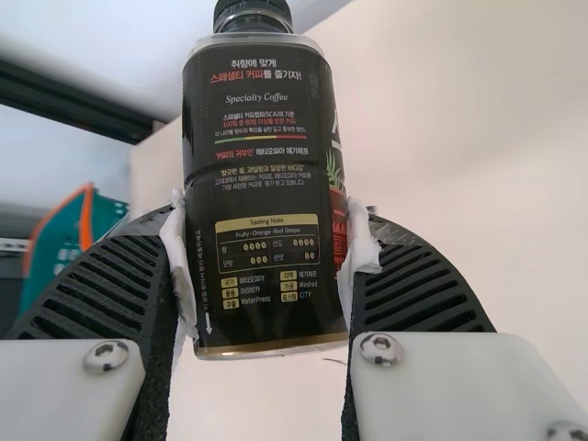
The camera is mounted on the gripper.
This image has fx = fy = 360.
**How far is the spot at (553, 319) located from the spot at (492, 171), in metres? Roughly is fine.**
It's about 0.10 m.

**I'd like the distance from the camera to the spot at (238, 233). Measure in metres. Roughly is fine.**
Close to 0.10 m.

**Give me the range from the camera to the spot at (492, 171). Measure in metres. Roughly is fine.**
About 0.24 m.

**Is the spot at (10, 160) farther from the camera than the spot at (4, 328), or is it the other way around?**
The spot at (4, 328) is farther.

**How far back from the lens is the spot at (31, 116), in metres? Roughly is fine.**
I'd say 0.56 m.

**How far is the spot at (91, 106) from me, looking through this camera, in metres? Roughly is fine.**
Maybe 0.50 m.

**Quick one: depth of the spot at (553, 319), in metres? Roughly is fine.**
About 0.21 m.

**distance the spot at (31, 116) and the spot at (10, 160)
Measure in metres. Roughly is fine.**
About 0.23 m.

